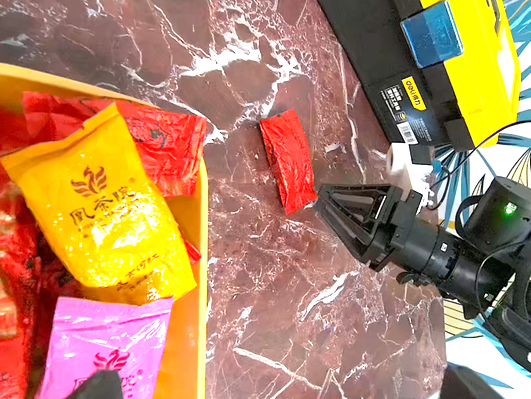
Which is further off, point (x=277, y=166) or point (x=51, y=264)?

point (x=277, y=166)

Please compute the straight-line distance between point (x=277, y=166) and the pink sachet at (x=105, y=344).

0.234 metres

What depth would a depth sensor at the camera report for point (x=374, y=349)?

0.492 metres

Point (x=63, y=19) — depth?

0.258 metres

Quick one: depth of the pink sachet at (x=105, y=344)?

0.174 metres

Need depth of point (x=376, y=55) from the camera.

0.478 metres

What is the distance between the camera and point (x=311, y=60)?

0.452 metres

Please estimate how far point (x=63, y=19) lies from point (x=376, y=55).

0.388 metres

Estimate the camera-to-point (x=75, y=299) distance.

0.163 metres

